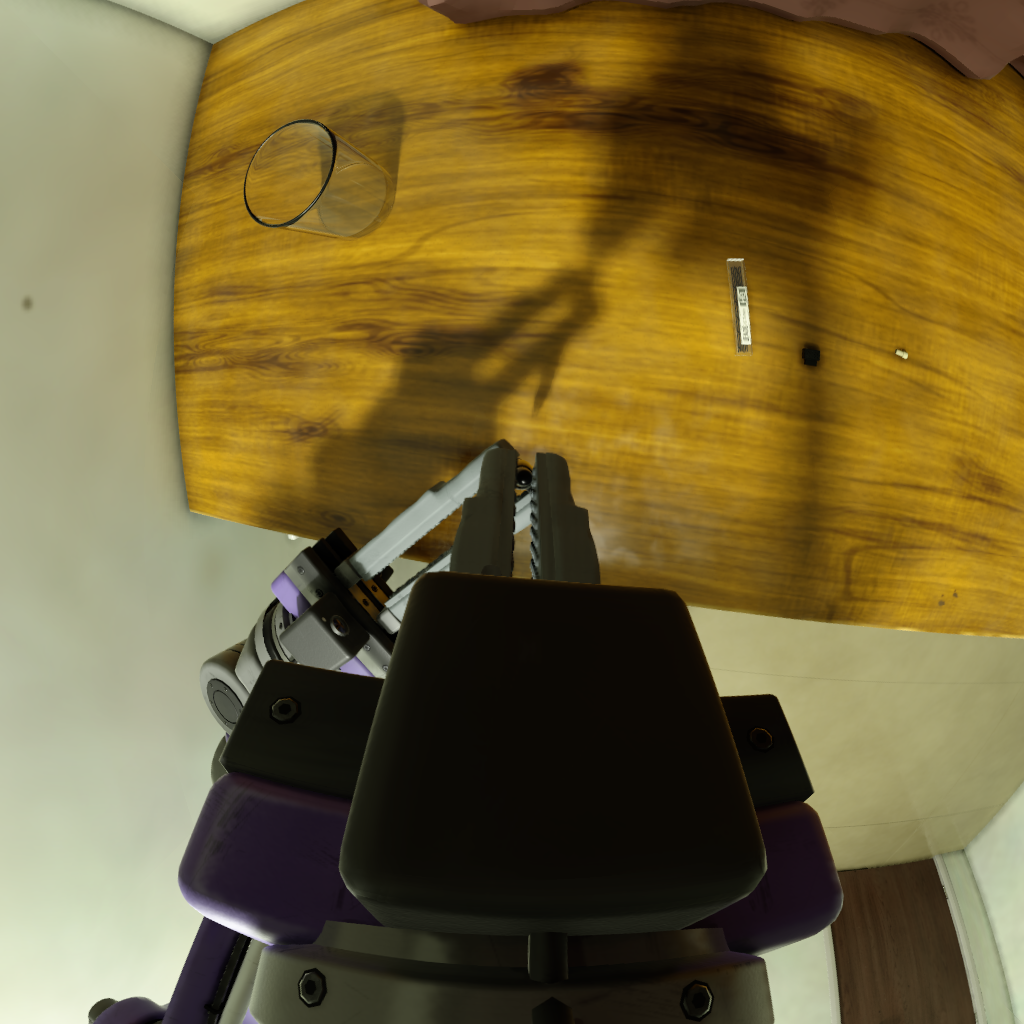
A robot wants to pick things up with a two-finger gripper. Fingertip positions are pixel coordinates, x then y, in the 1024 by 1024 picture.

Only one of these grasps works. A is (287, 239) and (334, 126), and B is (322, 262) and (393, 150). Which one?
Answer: A

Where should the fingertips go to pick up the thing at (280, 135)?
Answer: [[285, 238], [343, 128]]

